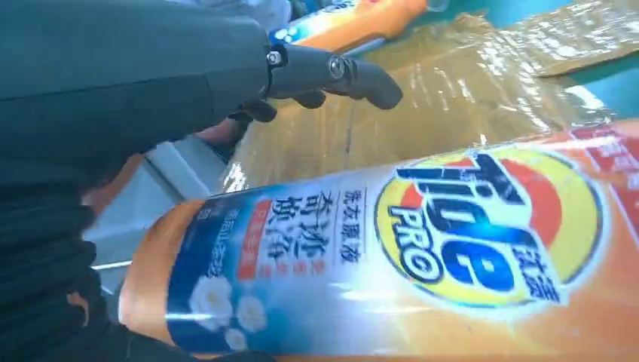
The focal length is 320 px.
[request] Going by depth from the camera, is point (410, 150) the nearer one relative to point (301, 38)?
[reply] Yep
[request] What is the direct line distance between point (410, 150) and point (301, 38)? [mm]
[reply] Around 278 mm, point to point.
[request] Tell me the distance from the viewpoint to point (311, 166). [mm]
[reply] Around 286 mm.
